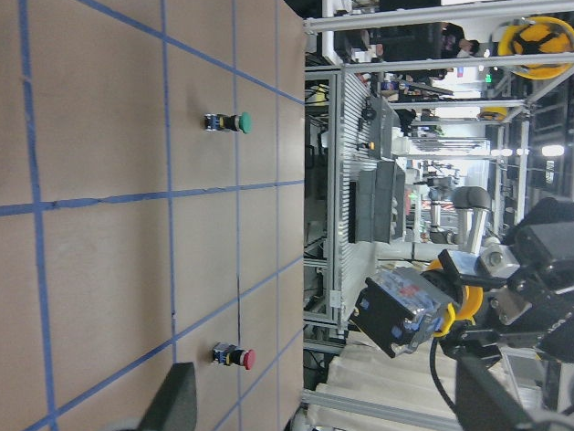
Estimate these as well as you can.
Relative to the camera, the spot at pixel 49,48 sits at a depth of 428 mm.
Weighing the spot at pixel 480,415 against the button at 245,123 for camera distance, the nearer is the spot at pixel 480,415.
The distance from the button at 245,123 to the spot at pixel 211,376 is 428 mm.
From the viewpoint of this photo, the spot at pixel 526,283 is 320 mm away.
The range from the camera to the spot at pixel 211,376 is 719 mm.
